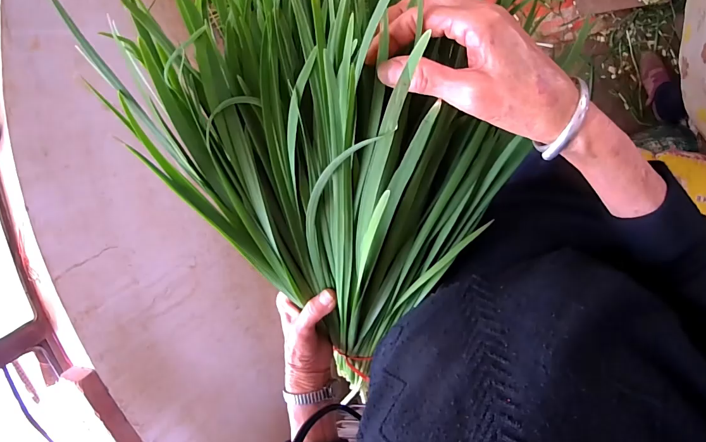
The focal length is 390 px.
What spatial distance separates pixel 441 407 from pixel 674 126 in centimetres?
121.2

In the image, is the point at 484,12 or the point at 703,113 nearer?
the point at 484,12

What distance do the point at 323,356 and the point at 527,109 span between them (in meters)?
0.34

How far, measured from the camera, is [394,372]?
0.27 m

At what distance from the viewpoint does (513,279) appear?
27.5 centimetres

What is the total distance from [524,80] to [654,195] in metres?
0.13

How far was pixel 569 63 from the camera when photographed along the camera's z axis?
1.01 meters

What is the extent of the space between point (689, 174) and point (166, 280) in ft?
4.49

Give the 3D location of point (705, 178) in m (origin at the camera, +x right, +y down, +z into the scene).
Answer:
(0.955, -0.093, 0.723)

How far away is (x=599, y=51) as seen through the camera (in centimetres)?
96.4

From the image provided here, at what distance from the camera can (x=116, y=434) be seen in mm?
576

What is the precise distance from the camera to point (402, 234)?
12.72 inches

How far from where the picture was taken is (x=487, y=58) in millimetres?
186

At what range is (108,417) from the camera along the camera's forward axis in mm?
580

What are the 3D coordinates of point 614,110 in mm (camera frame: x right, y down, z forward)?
(853, -352, 1023)

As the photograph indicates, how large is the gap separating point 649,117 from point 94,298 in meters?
1.60

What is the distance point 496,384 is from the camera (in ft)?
0.62

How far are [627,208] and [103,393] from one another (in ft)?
2.85

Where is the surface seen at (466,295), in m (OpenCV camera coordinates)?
(0.087, 0.059, 0.289)
